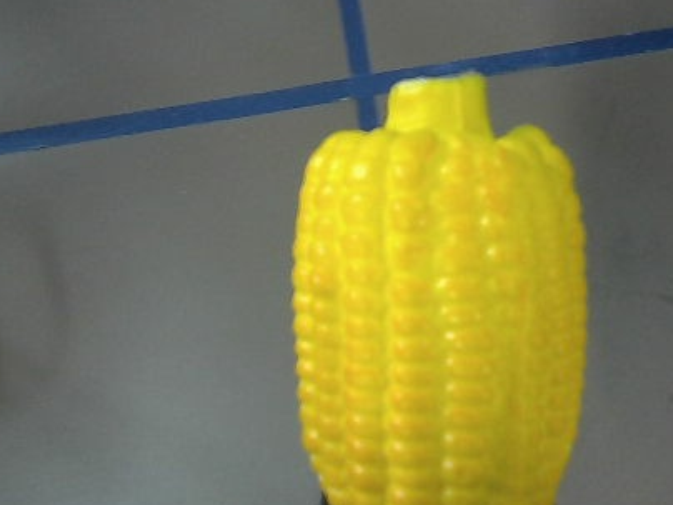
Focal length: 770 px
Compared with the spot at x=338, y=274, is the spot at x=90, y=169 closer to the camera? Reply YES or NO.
NO
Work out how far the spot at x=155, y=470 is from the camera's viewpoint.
0.37m
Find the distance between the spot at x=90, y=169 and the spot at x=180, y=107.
0.05m
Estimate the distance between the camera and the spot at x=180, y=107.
0.37m
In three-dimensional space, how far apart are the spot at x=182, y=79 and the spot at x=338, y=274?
0.26m
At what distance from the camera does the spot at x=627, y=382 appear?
0.37m
